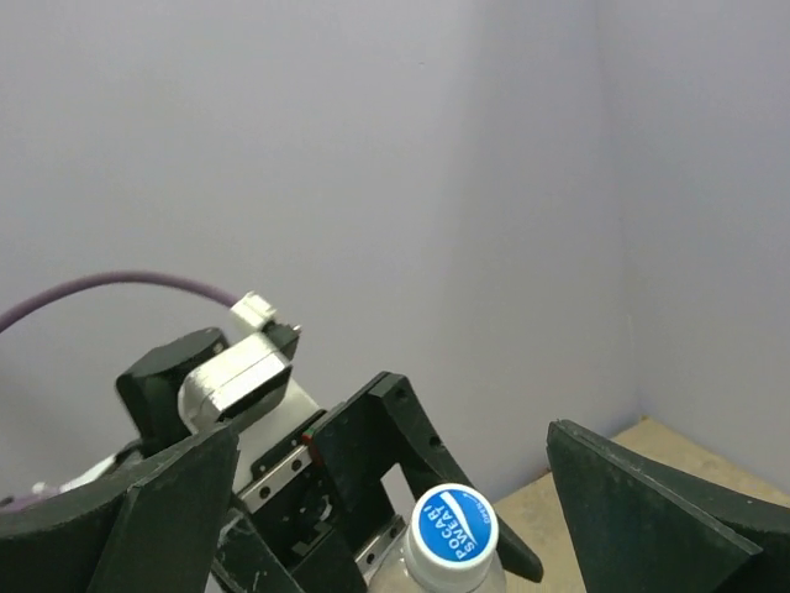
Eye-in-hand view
**Question:** how far is the hand from the bottle at the finger tips
(Unit: cm)
**Answer:** ~5.5 centimeters

